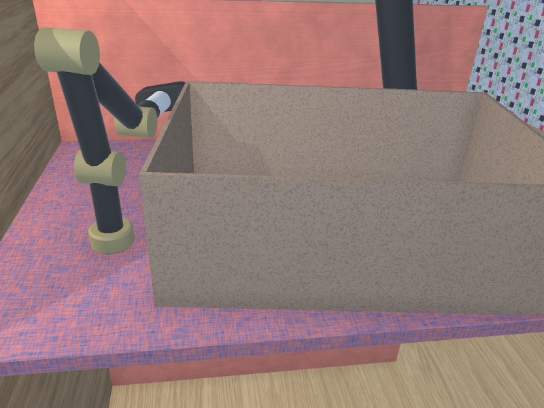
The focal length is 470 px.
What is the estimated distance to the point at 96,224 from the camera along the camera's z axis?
0.79 meters

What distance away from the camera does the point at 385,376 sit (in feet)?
5.75

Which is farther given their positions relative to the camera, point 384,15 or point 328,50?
point 328,50

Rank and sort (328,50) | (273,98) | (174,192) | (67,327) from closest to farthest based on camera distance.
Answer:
1. (174,192)
2. (67,327)
3. (273,98)
4. (328,50)

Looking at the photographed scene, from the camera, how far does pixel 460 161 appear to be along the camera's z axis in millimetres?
1009

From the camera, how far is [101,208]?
75.9 centimetres

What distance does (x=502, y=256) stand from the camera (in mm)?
649

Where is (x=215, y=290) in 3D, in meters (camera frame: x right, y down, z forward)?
(-0.082, 0.125, 0.675)

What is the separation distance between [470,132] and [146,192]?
70.4cm

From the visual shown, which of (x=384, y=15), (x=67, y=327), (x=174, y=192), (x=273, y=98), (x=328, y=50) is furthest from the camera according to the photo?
(x=328, y=50)

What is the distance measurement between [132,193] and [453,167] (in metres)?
0.69

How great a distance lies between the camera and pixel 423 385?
5.655ft

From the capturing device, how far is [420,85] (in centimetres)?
123.8

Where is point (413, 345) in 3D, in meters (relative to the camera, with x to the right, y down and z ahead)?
(0.572, 0.575, 1.888)

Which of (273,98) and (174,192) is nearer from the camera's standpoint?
(174,192)

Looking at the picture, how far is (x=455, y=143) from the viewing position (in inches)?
38.88

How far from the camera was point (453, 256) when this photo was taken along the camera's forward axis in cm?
64.8

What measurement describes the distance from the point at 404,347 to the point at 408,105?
4.083 ft

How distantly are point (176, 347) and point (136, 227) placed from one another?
30.7cm

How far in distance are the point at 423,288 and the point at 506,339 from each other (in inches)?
60.36

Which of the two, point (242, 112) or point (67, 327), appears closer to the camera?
point (67, 327)

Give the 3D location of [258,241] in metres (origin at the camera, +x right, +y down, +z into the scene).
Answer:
(-0.018, 0.050, 0.631)

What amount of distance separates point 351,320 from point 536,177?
0.38 meters
